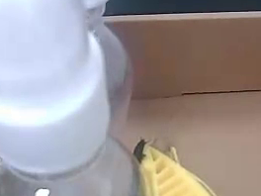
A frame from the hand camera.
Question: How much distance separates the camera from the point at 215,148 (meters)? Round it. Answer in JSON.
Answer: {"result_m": 0.24}

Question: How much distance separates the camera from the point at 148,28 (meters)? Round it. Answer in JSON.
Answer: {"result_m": 0.22}

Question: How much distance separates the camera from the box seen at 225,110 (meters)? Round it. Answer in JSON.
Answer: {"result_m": 0.26}

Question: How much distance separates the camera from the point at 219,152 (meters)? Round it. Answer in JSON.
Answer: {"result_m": 0.24}

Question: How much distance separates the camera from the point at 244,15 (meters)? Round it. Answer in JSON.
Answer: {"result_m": 0.23}

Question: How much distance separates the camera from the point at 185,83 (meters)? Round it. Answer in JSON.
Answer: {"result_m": 0.25}

